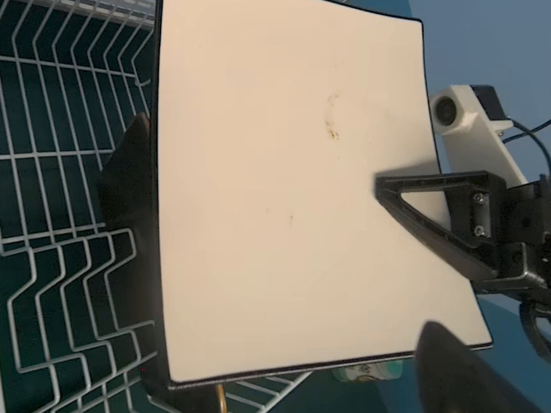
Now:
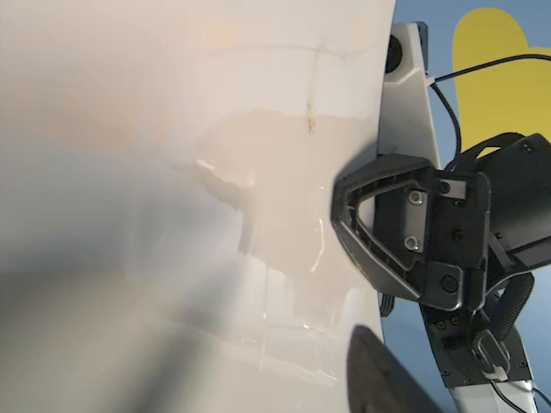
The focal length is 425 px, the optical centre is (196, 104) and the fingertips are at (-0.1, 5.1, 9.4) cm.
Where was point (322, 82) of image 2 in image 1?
[339, 111]
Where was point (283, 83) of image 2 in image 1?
[302, 113]
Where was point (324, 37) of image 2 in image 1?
[339, 90]
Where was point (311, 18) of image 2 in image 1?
[324, 81]
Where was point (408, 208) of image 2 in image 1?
[474, 207]
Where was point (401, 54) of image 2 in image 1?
[455, 108]
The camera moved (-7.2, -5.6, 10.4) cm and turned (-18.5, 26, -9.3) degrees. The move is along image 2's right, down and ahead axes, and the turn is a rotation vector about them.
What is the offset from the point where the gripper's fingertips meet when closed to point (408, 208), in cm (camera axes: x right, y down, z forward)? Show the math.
Same point in image 1: (474, 207)
Lens distortion: small
Without the rotation = (474, 207) rotated by (18.5, -26, 9.3) degrees = (239, 83)
Shift in x = 239 - 408 = -169 px
Pixels from centre = 239 - 196 = 43 px
Depth = (focal length · move right - pixels from centre · move ahead) / shift = (425 · (-7.2) - 43 · 10.4) / (-169) = (-3060 - 447.2) / (-169) = -3507.2 / (-169) = 20.8 cm
Right of the camera ≈ 10.4 cm
Down from the camera ≈ 4.7 cm
Offset = (right, down, depth) - fingertips = (10.4, 4.7, 20.8) - (-0.1, 5.1, 9.4) = (10.5, -0.4, 11.4) cm
Between the fingers? no
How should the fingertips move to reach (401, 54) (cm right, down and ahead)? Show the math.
Same point in image 1: (455, 108)
Lens distortion: small
Without the rotation = (455, 108) rotated by (18.5, -26, 9.3) degrees = (247, -2)
Shift in x = 247 - 401 = -154 px
Pixels from centre = 247 - 196 = 51 px
Depth = (focal length · move right - pixels from centre · move ahead) / shift = (425 · (-7.2) - 51 · 10.4) / (-154) = (-3060 - 530.4) / (-154) = -3590.4 / (-154) = 23.3 cm
Right of the camera ≈ 11.3 cm
Down from the camera ≈ -2.6 cm
Offset = (right, down, depth) - fingertips = (11.3, -2.6, 23.3) - (-0.1, 5.1, 9.4) = (11.4, -7.7, 13.9) cm
Between the fingers? no
